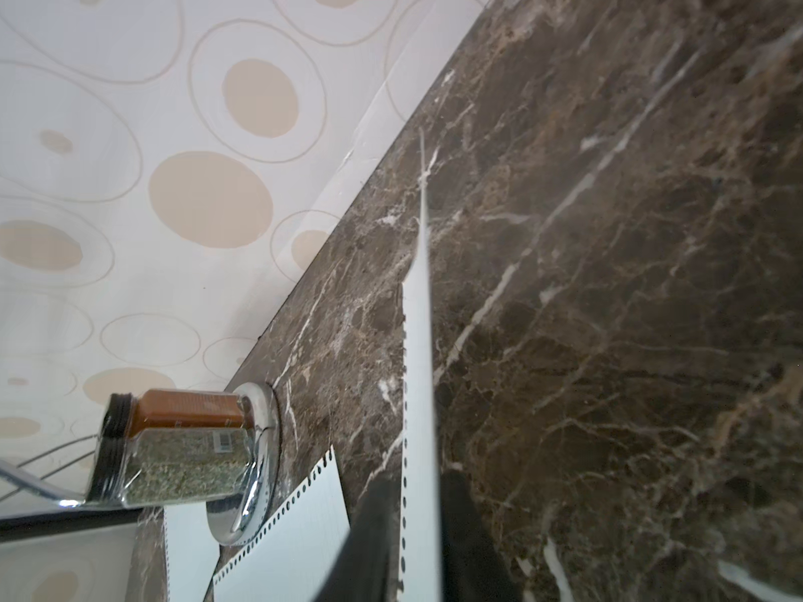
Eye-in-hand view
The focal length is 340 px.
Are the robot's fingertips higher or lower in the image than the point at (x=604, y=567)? higher
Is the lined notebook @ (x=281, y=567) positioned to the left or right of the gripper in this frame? left
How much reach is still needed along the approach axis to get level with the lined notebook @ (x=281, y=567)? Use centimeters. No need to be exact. 9
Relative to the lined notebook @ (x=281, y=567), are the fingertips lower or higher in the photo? higher
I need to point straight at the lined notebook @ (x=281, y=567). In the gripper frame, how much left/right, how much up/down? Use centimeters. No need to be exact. 11 left, 21 down
